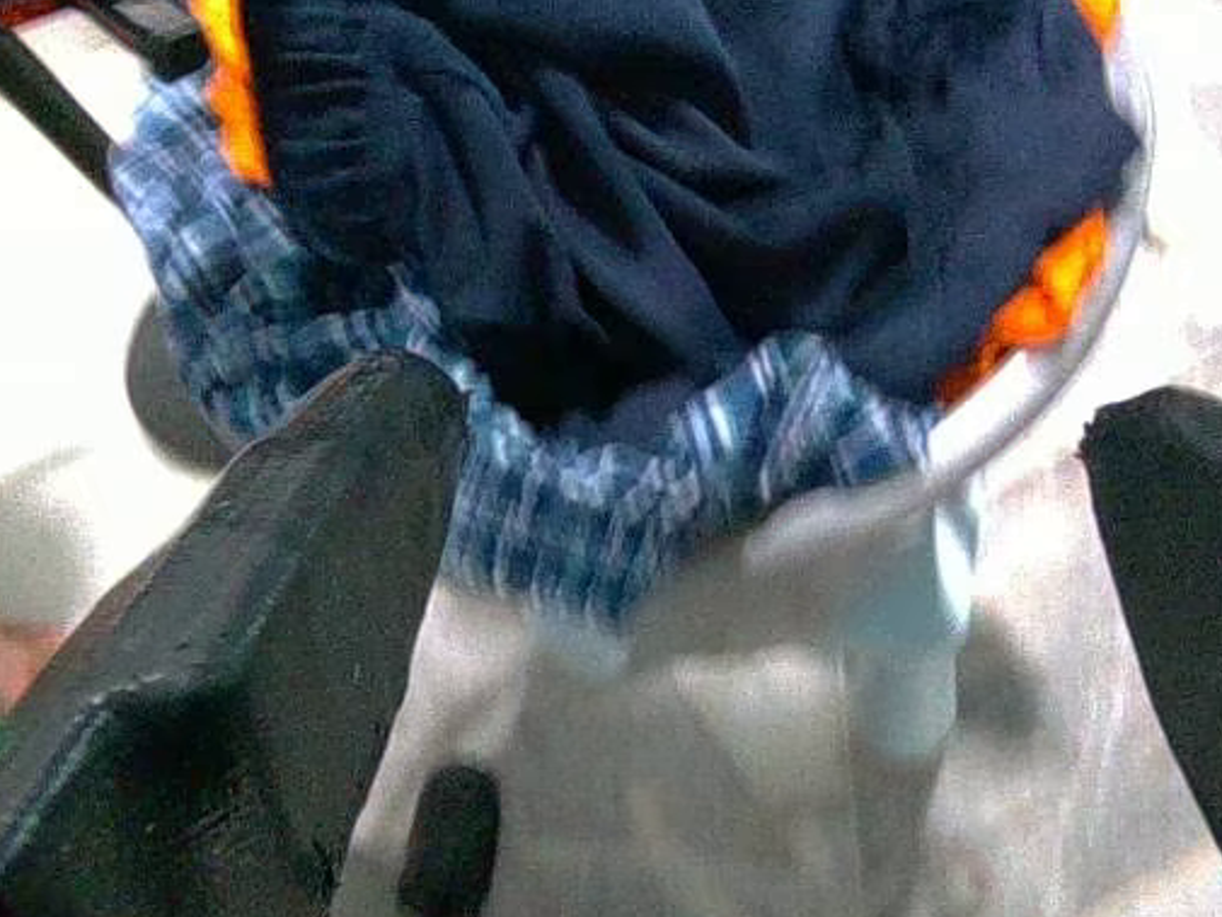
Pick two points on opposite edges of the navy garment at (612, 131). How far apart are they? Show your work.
True size ≈ 25.0 cm
Edge pixels: (264, 131), (1131, 131)
Apparent size = 1131 − 264 = 867 px
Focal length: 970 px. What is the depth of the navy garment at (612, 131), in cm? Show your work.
Depth = focal length × true size ÷ apparent size = 970 × 25.0 ÷ 867 = 28.0 cm
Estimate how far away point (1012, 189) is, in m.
0.283
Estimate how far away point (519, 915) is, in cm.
76.1
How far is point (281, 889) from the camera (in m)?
0.068
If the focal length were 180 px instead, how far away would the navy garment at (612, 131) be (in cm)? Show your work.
Depth = focal length × true size ÷ apparent size = 180 × 25.0 ÷ 867 = 5.2 cm
